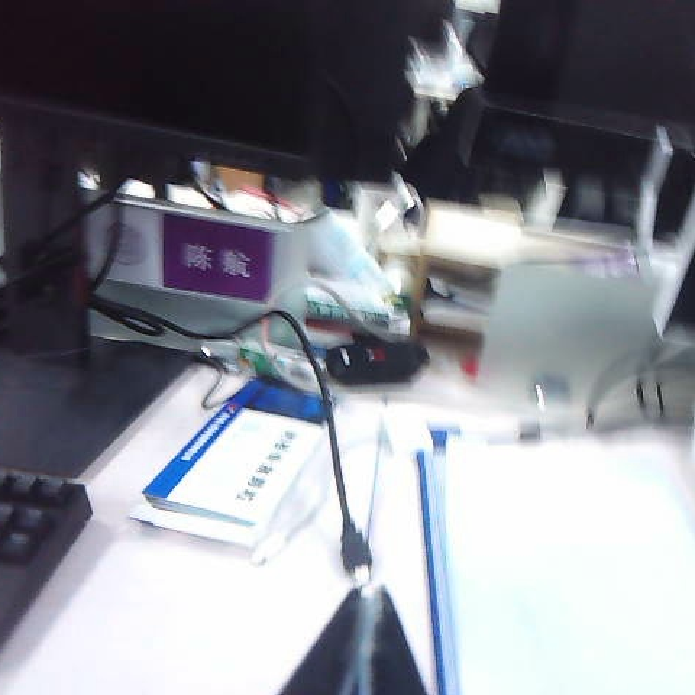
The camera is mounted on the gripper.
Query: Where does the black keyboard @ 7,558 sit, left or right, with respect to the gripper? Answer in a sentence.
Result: Horizontally, the black keyboard @ 7,558 is offset from the gripper to the left.
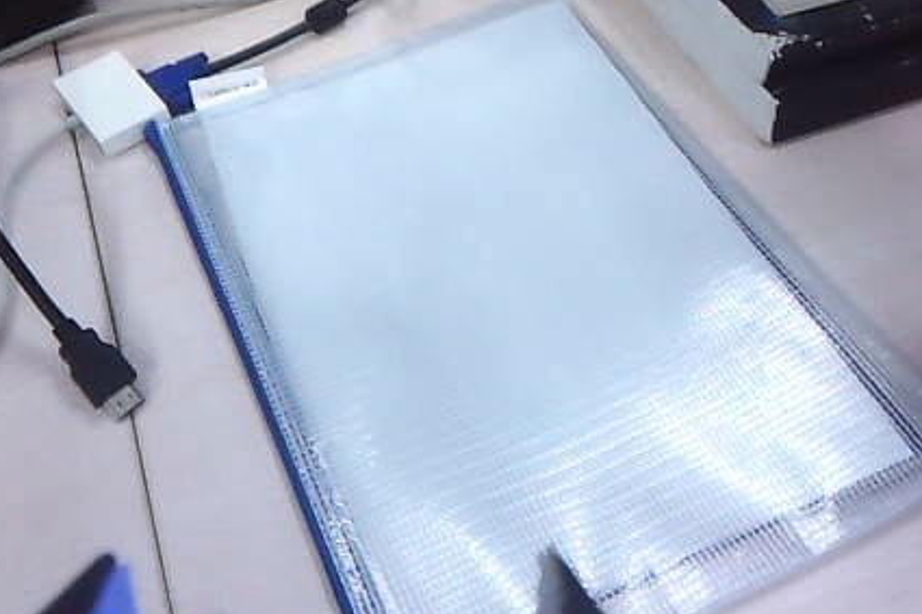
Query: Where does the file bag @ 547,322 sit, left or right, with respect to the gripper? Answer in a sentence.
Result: Horizontally, the file bag @ 547,322 is offset from the gripper to the right.
